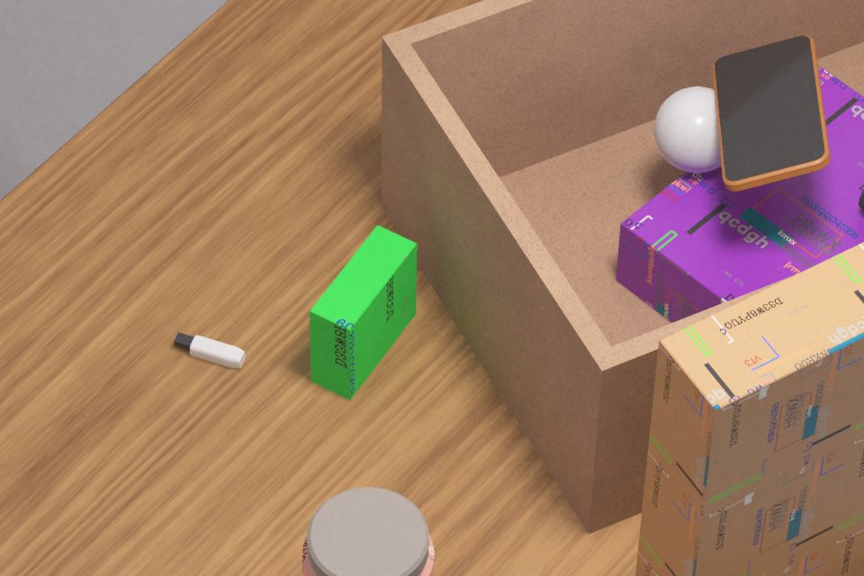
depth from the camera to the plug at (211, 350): 7.7 feet
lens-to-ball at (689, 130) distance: 7.6 feet
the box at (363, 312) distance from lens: 7.5 feet
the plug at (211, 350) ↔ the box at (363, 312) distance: 0.4 feet
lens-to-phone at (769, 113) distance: 7.5 feet
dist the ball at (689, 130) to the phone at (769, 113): 0.2 feet
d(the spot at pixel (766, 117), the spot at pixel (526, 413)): 0.8 feet
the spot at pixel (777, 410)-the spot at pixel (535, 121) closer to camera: the spot at pixel (777, 410)
